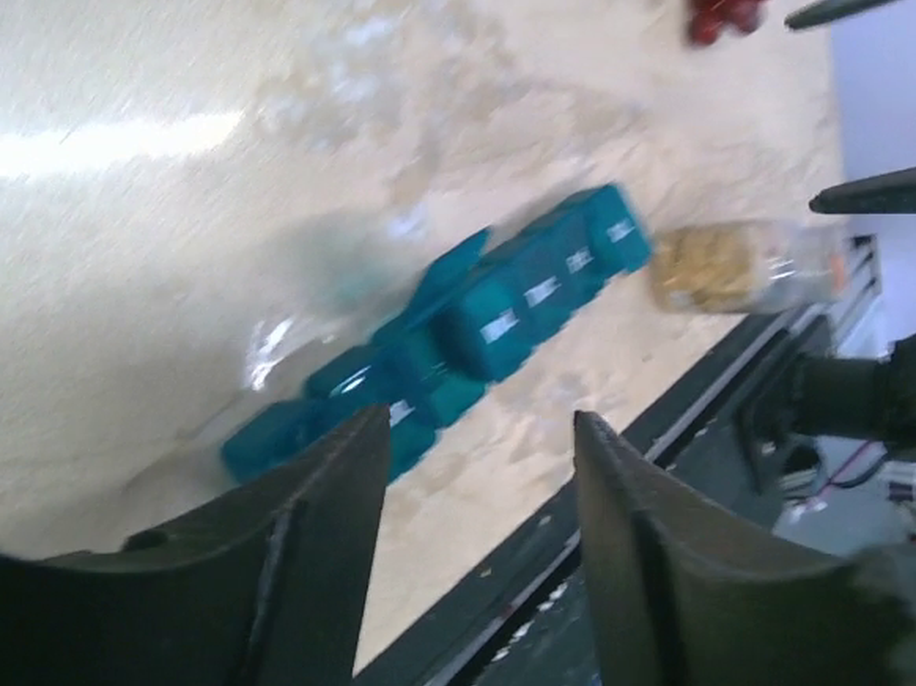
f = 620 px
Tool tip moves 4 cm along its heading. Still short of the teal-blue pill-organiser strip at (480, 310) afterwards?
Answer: yes
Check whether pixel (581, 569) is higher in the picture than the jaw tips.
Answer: no
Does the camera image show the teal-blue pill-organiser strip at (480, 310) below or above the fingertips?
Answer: above
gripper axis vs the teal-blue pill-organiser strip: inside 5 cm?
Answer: yes
